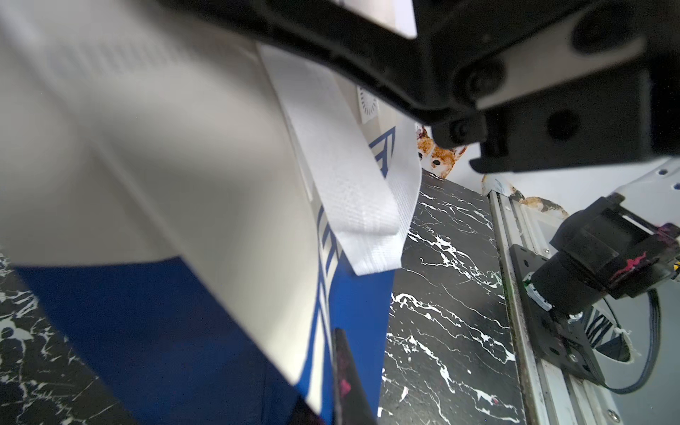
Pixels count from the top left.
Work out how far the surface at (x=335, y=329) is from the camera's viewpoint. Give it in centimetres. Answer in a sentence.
The surface at (x=335, y=329) has a depth from the camera of 9.2 centimetres.
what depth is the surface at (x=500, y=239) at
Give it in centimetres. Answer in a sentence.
Measured from the camera, the surface at (x=500, y=239) is 44.8 centimetres away.
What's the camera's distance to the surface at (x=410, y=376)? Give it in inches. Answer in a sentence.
The camera is separated from the surface at (x=410, y=376) by 9.2 inches.
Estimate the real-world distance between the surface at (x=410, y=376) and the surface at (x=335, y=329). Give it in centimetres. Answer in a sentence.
The real-world distance between the surface at (x=410, y=376) and the surface at (x=335, y=329) is approximately 19.6 centimetres.
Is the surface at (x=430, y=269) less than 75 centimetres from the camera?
yes
